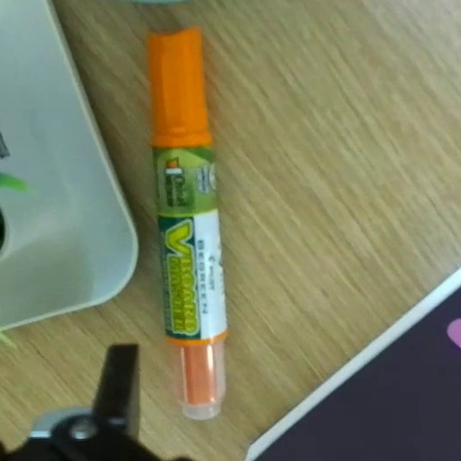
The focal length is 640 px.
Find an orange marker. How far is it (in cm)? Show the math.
Location: (187, 215)
Edge pixels: (174, 33), (203, 418)
Size in the image = √((203 − 174)² + (418 − 33)²) = 386 px
Real size ≈ 12.6 cm
Distance from the camera = focal length × real size / size in the image = 640 × 12.6 / 386 = 20.9 cm
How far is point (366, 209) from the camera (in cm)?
21.2
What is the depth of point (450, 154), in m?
0.203
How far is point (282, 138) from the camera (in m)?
0.208
